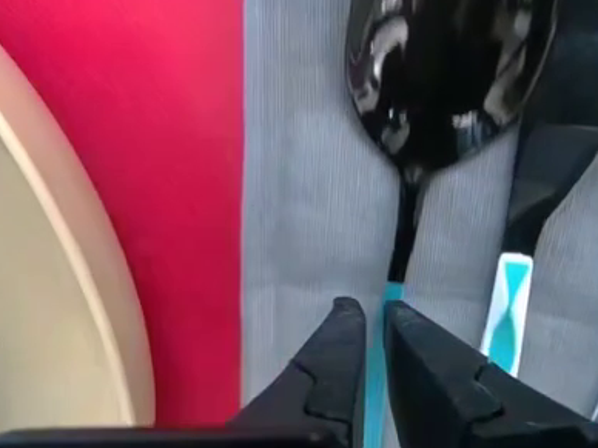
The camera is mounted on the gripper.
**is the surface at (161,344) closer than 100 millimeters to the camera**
No.

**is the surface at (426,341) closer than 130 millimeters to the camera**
Yes.

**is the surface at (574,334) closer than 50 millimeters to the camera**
No.

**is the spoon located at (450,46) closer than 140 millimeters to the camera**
Yes.

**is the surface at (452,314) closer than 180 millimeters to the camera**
Yes.

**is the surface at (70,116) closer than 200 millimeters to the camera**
Yes.

